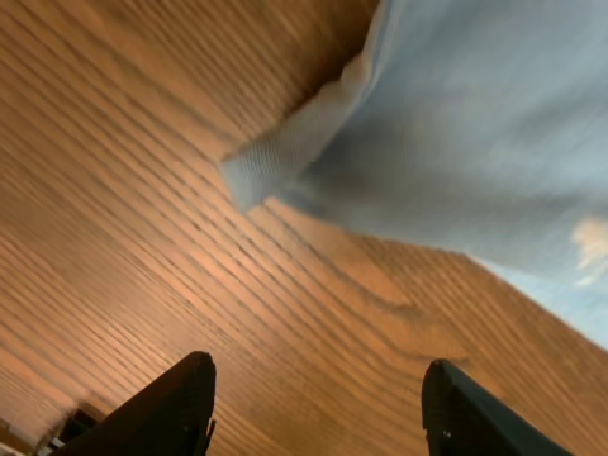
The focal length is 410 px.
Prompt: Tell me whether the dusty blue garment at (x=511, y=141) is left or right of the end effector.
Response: Hmm, right.

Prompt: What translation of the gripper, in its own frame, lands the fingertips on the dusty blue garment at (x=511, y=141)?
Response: Move 6.4 cm to the right, 3.8 cm up and 6.6 cm forward.

